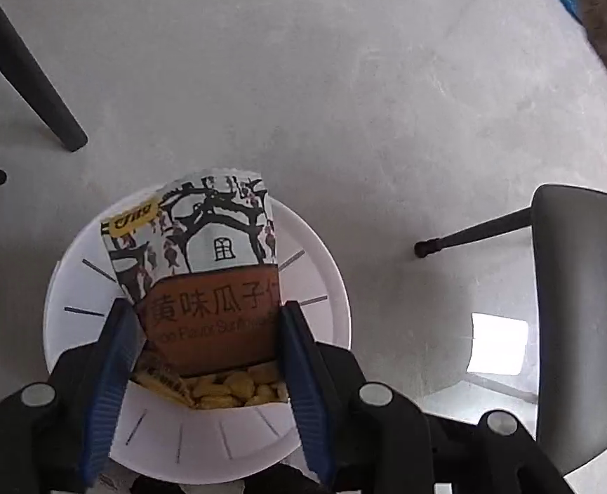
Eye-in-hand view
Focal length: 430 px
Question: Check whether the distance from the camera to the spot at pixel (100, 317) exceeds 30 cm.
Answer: Yep

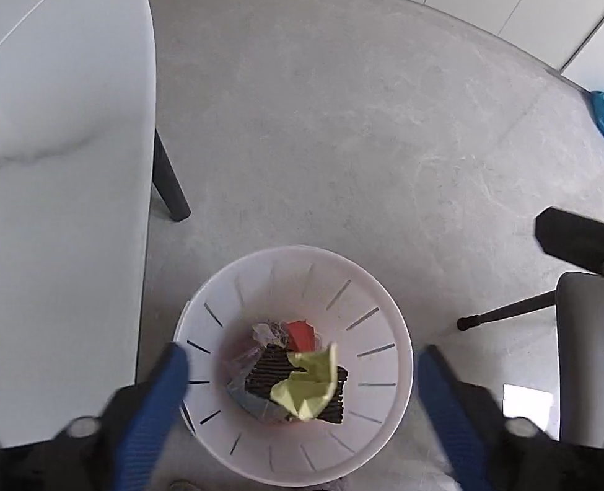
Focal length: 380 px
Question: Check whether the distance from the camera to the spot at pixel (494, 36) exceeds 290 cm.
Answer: Nope

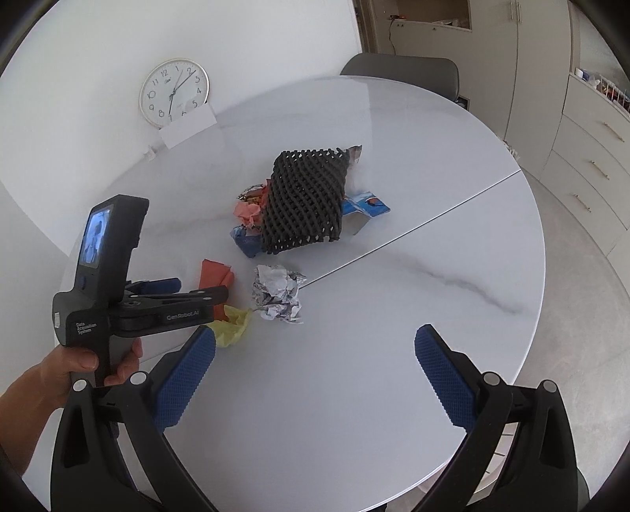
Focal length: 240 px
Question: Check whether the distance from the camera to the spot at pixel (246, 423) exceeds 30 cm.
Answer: Nope

